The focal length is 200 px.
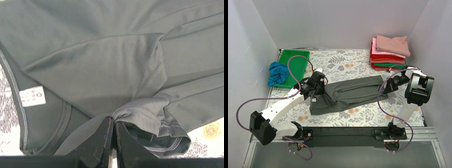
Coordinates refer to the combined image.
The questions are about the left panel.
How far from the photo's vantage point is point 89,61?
27.4 cm

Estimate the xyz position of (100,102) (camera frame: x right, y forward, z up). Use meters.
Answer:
(-0.016, 0.284, -0.027)

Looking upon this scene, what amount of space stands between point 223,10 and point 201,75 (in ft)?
0.32

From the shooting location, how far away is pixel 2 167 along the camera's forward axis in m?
0.03

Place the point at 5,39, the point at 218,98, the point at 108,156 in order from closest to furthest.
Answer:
1. the point at 108,156
2. the point at 5,39
3. the point at 218,98

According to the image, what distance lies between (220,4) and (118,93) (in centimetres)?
19.5

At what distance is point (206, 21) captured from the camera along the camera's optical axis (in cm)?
29.2

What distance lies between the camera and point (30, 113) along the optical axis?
0.27 m

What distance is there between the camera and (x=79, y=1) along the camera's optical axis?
10.29 inches

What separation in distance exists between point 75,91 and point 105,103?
45 millimetres

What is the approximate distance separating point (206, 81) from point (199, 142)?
10.2 cm

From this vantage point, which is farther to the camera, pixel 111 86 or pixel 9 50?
pixel 111 86

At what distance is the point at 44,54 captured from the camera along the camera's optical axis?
26.1cm

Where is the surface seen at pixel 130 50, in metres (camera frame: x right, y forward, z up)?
(0.026, 0.281, 0.047)

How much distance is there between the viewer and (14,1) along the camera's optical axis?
0.25 meters

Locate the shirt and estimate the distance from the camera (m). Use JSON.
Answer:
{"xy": [124, 52], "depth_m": 0.280}

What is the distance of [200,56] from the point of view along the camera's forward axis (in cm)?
29.8

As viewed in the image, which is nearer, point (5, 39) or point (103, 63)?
point (5, 39)
